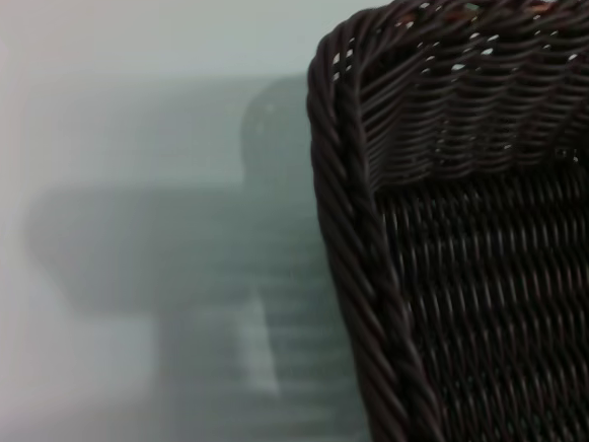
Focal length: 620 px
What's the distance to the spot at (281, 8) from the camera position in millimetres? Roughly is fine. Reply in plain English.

Estimated at 356 millimeters.

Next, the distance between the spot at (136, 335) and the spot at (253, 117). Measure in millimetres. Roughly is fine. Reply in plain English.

Roughly 129 millimeters in a straight line.

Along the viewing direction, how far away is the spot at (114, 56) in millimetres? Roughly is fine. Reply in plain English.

It's about 321 millimeters away.

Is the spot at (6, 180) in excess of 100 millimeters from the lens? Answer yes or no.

Yes.

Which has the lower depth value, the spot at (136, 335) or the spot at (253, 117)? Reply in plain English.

The nearer one is the spot at (136, 335).

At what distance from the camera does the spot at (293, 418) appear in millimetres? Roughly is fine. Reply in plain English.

Depth: 275 millimeters.

